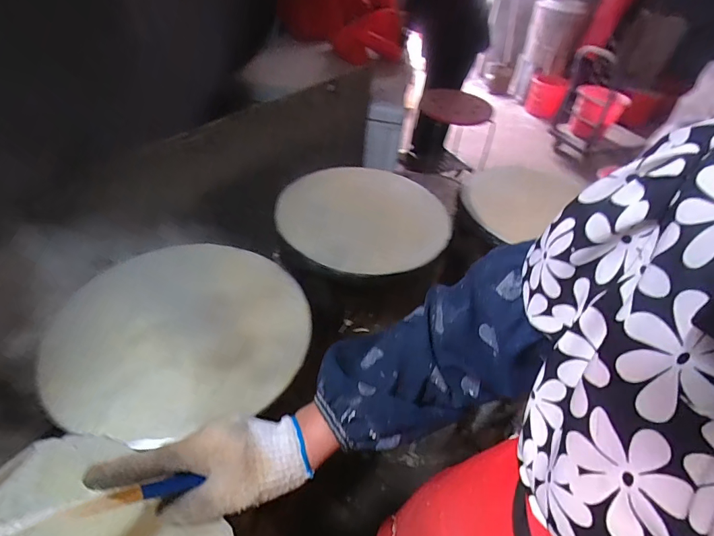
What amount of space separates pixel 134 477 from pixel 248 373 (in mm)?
256

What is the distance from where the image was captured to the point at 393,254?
0.85 m

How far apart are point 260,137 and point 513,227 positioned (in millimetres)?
755

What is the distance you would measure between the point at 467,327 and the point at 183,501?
0.29m

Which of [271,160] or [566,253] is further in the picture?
[271,160]

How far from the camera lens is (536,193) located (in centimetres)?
116.2

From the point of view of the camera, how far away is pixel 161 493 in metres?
0.33

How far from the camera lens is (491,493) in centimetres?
40.4

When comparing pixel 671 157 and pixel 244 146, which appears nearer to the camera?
pixel 671 157

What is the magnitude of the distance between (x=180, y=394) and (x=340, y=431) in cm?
29.7

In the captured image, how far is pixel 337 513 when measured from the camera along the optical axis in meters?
1.26

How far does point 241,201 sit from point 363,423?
977 mm

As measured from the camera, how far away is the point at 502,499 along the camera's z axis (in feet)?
1.26

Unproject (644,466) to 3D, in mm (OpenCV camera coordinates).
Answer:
(146, 101, 203)

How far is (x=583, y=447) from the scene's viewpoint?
22.5 cm

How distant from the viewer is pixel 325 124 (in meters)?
1.37

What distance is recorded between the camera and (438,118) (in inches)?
71.72

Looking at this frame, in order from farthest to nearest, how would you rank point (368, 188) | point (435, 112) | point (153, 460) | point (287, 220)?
1. point (435, 112)
2. point (368, 188)
3. point (287, 220)
4. point (153, 460)

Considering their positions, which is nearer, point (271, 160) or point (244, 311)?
point (244, 311)

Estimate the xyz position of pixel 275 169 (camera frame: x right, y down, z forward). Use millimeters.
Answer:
(-264, -321, 1302)

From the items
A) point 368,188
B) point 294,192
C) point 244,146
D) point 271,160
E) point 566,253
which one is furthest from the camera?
point 271,160

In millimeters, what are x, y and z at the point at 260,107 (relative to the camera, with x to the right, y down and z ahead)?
(-265, -441, 1100)

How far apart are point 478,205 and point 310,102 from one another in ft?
2.01
